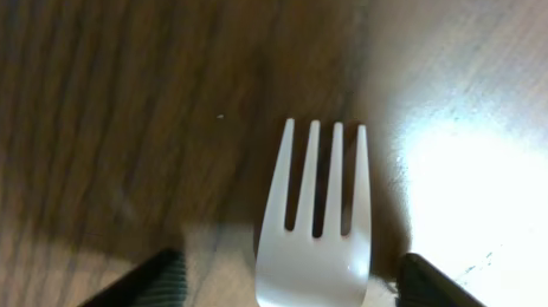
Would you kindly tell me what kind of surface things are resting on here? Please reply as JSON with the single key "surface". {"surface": "dark brown wooden tabletop"}
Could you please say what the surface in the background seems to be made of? It seems to be made of wood.
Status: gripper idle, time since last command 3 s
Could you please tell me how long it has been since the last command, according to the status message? 3 s
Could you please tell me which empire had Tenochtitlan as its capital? The Aztec Empire
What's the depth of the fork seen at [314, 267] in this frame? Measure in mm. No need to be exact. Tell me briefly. Depth: 94 mm.
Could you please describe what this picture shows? A pale, four-pronged fork lies on a dark brown wooden surface with a bright glare on the right, and the blurry dark tips of a gripper show at the bottom edge.
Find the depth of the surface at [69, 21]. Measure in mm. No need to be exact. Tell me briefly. It's about 76 mm away.
